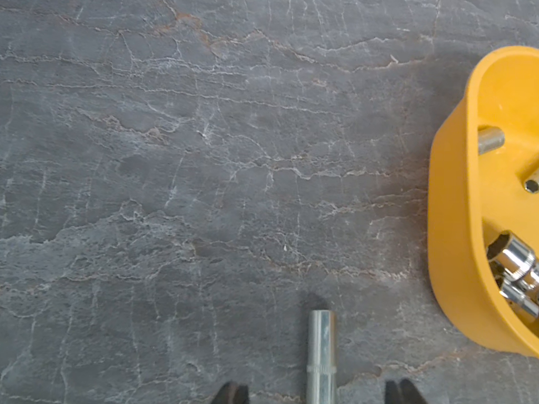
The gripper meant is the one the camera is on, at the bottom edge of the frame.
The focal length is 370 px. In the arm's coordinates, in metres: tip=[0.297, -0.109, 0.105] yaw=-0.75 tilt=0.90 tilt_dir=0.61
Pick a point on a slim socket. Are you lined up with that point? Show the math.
Slim socket: pixel (321, 365)
Where the gripper would land if lowered straight down: (263, 376)
Gap right in the picture ≈ 0.027 m
Gap up in the picture ≈ 0.005 m
Picture right, in the arm's axes = (cos(yaw), sin(yaw)) = (cos(-0.75), sin(-0.75)) = (0.732, -0.682)
Picture up, in the arm's axes = (-sin(yaw), cos(yaw)) = (0.682, 0.732)
Move = gap right · picture right + gap up · picture up = 0.027 · (0.732, -0.682) + 0.005 · (0.682, 0.732) = (0.023, -0.015) m
Target = tip + move = (0.297, -0.109) + (0.023, -0.015) = (0.320, -0.124) m
Length of the move = √(0.023² + (-0.015)²) = 0.027 m
Lined up (within 0.02 m)? 0.027 ≥ 0.02, so no
